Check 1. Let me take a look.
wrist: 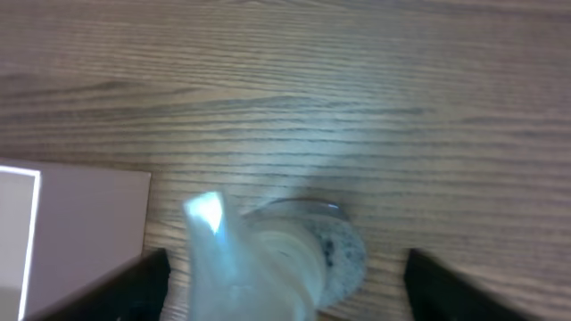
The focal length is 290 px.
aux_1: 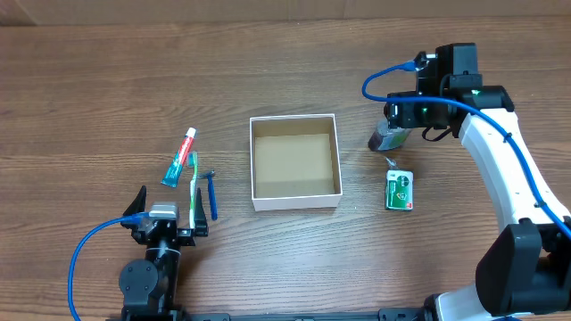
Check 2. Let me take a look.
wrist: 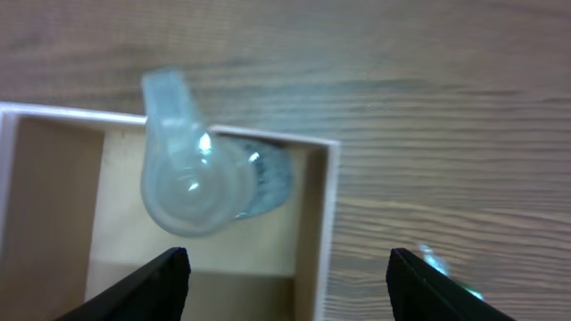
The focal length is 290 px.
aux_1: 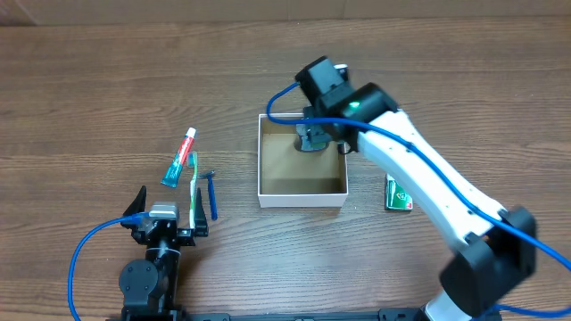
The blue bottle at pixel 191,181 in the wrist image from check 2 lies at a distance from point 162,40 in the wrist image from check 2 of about 21.7 cm.
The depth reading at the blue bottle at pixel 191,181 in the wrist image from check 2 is 9.7 cm.
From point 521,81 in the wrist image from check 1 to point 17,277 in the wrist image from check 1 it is 46.6 cm.
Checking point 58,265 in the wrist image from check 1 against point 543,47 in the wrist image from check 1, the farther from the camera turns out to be point 543,47 in the wrist image from check 1.
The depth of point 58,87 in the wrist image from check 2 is 25.4 cm.
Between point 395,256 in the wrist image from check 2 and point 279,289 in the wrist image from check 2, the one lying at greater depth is point 279,289 in the wrist image from check 2.
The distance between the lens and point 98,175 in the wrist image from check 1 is 19.3 cm.
